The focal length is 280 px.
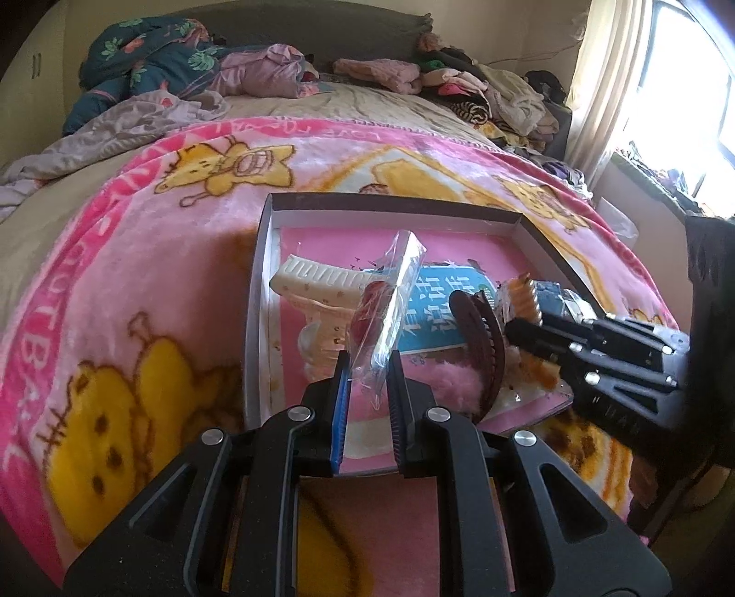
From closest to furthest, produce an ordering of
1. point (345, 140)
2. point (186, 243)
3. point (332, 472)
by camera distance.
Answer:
point (332, 472) → point (186, 243) → point (345, 140)

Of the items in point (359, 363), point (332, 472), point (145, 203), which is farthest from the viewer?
point (145, 203)

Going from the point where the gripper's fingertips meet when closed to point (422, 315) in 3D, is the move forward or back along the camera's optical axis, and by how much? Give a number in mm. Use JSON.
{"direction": "forward", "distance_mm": 81}

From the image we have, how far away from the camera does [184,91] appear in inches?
25.61

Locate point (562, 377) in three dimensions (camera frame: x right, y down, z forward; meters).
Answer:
(0.100, 0.043, 0.115)

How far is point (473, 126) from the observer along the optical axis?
4.199ft

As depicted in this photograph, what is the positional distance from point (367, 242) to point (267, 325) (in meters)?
0.128

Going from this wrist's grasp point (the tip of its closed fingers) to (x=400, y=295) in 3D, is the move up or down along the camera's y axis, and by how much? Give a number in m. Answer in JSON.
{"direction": "up", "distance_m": 0.034}

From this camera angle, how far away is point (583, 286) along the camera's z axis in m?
0.232

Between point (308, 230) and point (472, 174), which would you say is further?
point (472, 174)

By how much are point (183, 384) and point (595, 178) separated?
1.958m

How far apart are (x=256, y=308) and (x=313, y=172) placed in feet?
0.830

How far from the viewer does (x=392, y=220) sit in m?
0.280

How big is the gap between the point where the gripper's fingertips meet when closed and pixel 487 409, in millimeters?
80

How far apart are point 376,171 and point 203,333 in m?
0.317

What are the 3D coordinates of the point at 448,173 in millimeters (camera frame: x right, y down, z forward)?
(143, -209, 451)

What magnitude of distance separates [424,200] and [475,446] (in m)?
0.255

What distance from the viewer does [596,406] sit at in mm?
80

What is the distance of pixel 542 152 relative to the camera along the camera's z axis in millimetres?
1375

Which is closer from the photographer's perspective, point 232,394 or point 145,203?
point 232,394

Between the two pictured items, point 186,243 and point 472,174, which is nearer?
point 186,243

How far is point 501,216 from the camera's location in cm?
31.0

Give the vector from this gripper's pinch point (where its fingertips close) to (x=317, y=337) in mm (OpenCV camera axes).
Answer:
(-27, -10, 22)

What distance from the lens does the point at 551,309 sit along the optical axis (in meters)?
0.196

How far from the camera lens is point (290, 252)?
23.6cm

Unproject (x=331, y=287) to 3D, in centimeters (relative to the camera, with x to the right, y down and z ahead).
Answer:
(-2.0, -0.3, 16.3)

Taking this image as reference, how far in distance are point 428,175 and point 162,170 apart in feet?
1.362
